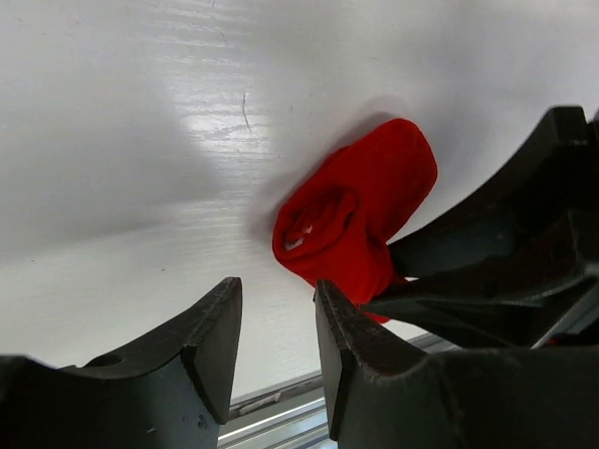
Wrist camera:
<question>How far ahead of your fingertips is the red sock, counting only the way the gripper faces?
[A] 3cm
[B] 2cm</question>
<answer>[A]</answer>
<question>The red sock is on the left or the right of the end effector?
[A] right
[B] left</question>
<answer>[A]</answer>
